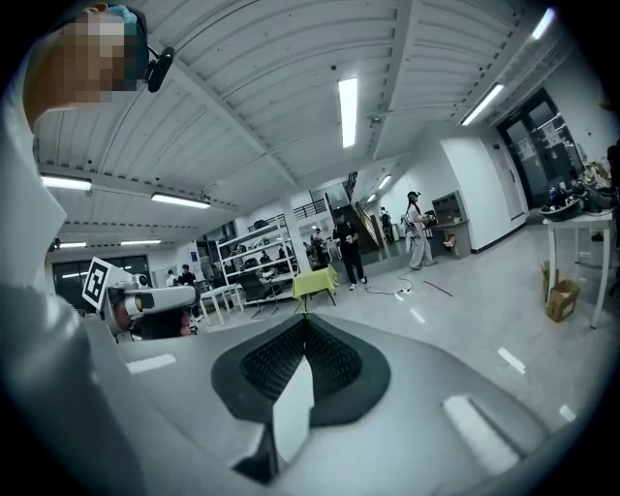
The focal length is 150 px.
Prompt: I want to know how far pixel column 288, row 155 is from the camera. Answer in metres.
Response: 2.711

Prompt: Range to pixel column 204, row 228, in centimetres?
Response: 463.4

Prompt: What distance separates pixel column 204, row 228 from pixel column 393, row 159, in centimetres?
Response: 649.1

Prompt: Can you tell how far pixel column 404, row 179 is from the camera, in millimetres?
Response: 4132

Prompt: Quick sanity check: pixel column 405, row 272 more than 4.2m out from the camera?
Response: Nope.

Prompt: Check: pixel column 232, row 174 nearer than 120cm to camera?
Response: Nope.

